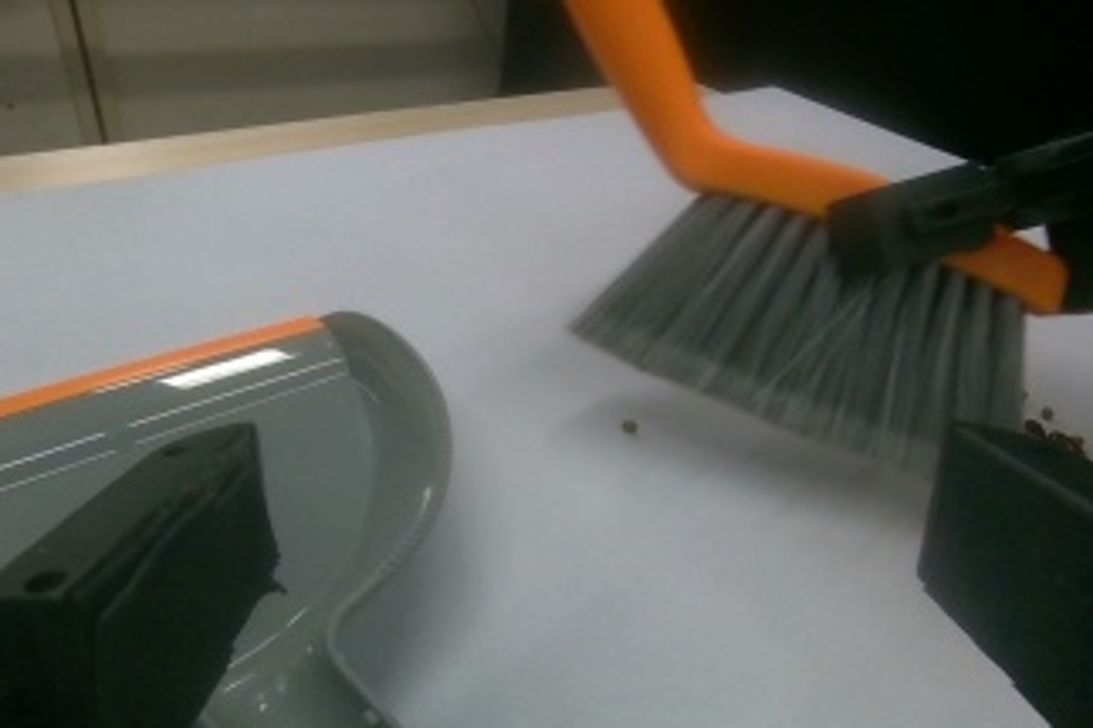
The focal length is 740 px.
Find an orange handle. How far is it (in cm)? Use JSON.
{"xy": [722, 164], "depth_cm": 22.0}
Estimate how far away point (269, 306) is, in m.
0.291
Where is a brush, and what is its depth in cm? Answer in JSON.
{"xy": [861, 357], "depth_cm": 21.5}
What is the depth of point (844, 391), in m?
0.216
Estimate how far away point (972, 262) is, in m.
0.205
